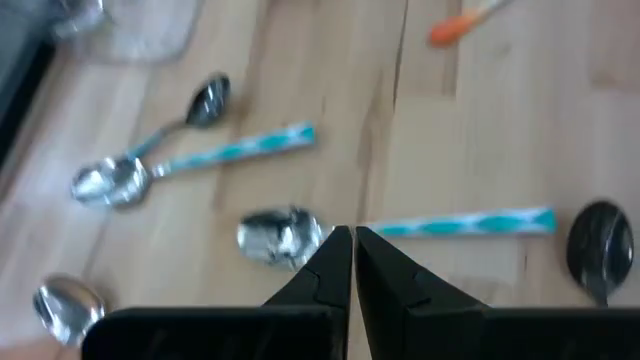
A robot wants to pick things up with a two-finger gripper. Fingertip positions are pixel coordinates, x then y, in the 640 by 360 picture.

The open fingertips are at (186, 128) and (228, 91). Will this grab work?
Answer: No

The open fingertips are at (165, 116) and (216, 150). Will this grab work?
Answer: No

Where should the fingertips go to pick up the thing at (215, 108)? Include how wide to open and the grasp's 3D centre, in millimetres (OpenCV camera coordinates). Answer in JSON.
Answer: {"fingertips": [[190, 92], [231, 119]], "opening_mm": 52, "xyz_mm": [-96, -66, 276]}

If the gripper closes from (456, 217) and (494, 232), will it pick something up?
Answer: No

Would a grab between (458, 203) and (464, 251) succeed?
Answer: Yes

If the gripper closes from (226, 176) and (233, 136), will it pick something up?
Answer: Yes

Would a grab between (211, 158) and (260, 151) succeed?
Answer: No

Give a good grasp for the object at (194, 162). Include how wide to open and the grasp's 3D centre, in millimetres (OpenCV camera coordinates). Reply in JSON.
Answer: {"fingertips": [[233, 138], [234, 173]], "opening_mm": 31, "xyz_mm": [-71, -22, 260]}

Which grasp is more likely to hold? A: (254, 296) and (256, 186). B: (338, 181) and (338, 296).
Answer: A

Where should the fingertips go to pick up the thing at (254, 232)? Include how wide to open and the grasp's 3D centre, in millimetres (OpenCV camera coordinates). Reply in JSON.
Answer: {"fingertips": [[279, 197], [289, 283]], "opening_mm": 61, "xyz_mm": [-27, 39, 229]}

